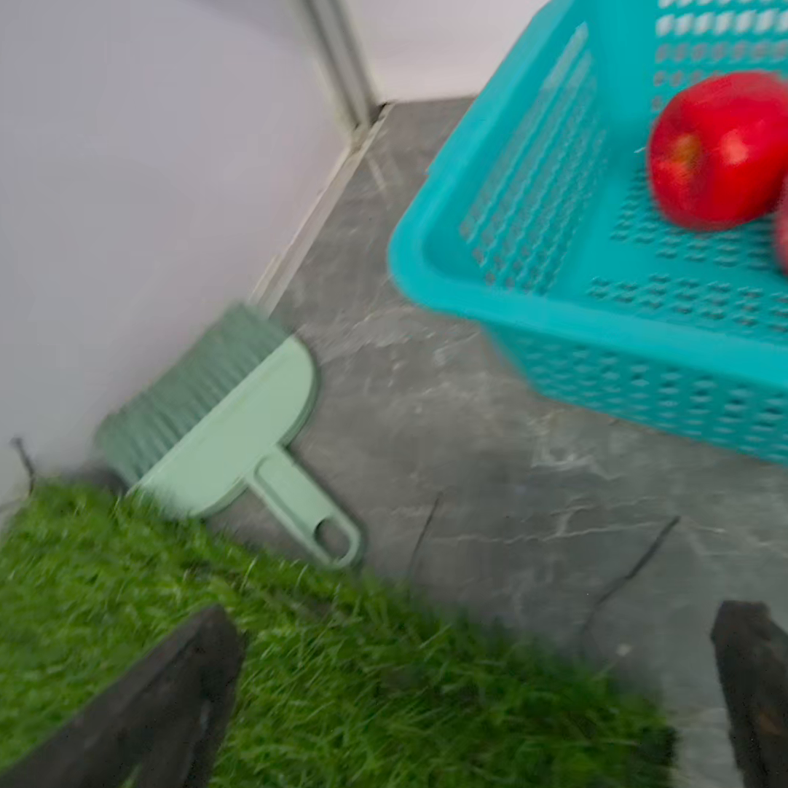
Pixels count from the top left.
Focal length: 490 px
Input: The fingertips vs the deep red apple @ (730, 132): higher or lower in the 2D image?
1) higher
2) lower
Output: 2
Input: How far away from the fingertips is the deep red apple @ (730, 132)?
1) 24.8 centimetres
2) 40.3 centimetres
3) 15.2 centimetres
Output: 1
